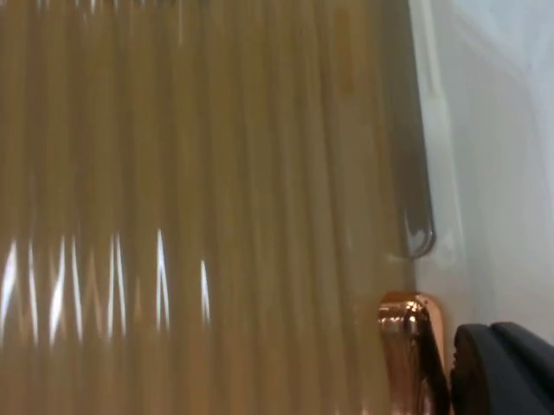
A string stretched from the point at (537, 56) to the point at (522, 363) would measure 18.6 cm.
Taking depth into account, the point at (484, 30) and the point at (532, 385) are 20.7 cm apart.
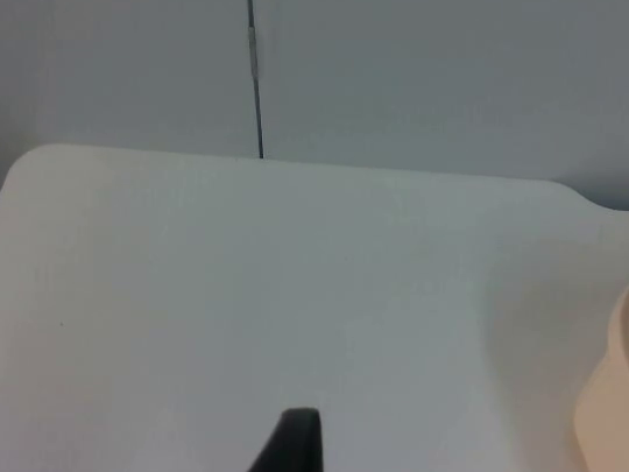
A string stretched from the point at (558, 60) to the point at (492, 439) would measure 28.4 cm.
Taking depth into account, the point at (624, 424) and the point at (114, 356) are 34.8 cm apart.
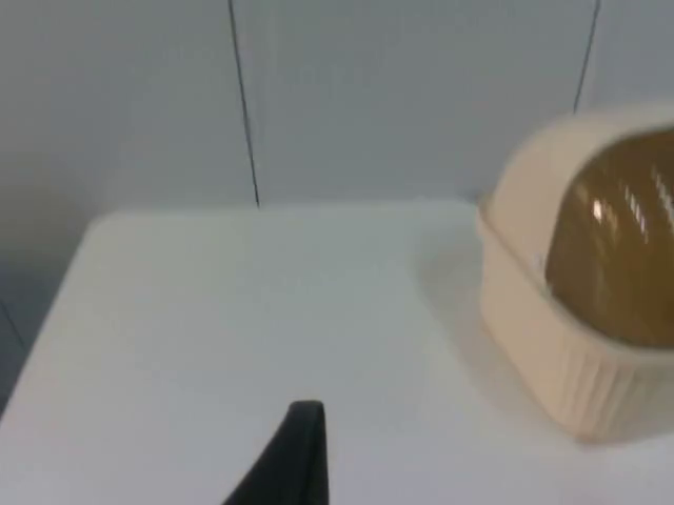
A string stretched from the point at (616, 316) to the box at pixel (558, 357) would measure 5.8 cm.
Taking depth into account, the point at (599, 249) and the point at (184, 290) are 43.8 cm apart.
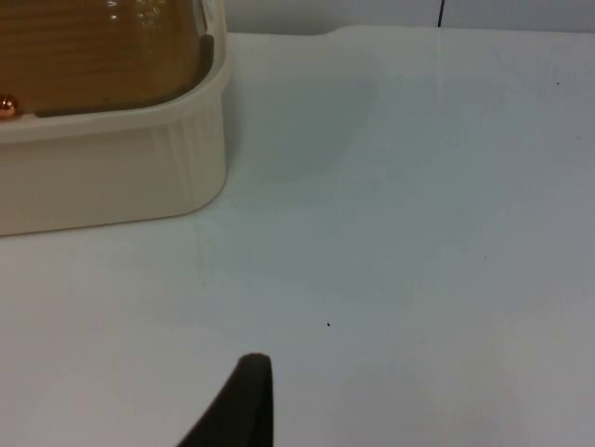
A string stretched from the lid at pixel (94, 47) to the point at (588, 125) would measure 49.2 cm.
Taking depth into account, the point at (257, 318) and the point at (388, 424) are 12.9 cm apart.
